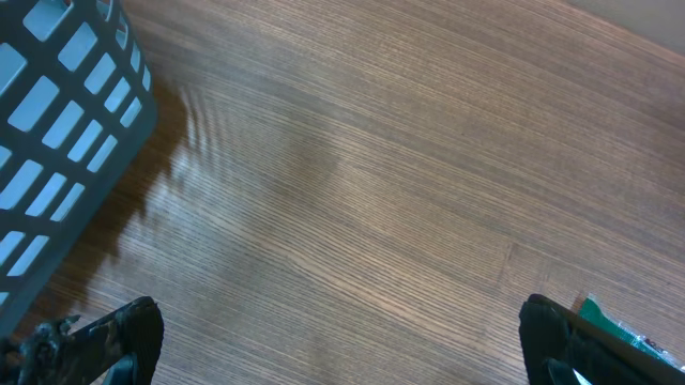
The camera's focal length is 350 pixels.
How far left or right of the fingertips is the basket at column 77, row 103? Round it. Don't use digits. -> Left by fourteen centimetres
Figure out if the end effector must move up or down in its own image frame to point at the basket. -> Up
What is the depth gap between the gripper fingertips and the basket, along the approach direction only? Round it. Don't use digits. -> Twelve centimetres
